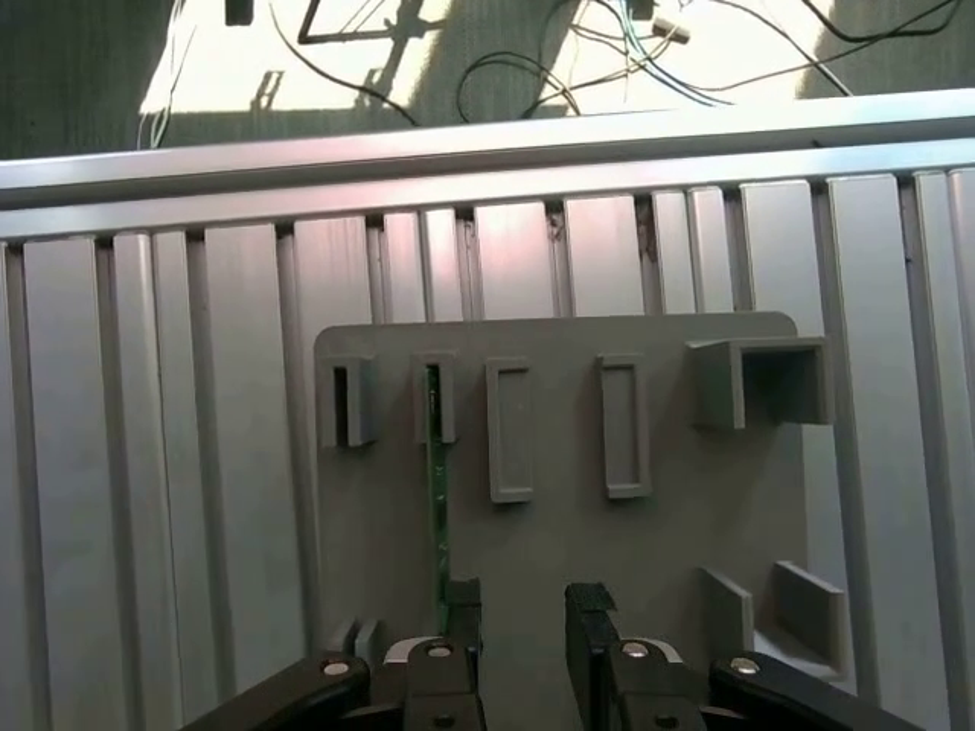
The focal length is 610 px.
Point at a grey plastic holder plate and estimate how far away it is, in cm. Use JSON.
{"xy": [587, 478], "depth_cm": 25.5}
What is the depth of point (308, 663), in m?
0.105
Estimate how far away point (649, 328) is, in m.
0.257
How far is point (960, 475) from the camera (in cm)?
26.3
